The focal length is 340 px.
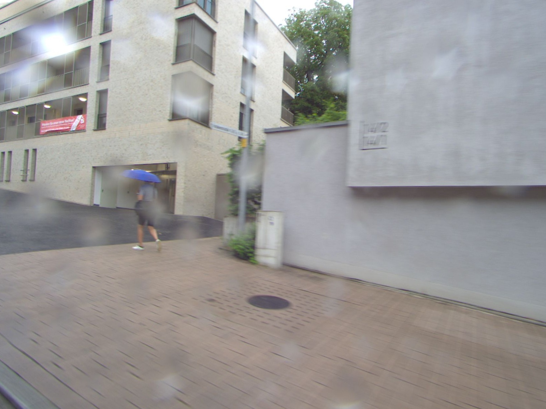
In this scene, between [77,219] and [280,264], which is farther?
[77,219]

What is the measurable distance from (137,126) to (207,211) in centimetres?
600

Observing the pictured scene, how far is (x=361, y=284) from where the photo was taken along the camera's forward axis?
22.2 feet

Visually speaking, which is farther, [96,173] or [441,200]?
[96,173]

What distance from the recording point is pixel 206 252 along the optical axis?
26.6 feet

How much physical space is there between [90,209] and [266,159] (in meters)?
13.3

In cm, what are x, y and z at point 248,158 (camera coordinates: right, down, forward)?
(-61, -107, 828)

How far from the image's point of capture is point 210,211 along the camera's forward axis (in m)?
18.8

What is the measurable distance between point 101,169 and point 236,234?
16.2m

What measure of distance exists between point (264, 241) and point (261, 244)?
0.10m

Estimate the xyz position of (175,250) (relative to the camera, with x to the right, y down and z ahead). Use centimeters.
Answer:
(-232, 107, 806)

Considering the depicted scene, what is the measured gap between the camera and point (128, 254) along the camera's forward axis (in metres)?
7.34

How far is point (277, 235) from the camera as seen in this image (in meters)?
7.34

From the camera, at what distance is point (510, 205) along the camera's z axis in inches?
225

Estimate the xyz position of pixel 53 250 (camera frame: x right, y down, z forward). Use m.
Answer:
(-4.56, 0.93, 7.03)

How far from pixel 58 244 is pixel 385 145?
7535mm

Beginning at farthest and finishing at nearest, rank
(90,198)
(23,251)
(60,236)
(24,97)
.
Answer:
(24,97)
(90,198)
(60,236)
(23,251)

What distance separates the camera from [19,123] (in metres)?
28.1

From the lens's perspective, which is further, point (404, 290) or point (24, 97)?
point (24, 97)

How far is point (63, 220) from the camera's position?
1192 cm

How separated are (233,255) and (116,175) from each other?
17016 millimetres

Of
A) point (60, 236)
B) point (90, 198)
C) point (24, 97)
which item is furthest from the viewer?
point (24, 97)

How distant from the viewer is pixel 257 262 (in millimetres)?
7522
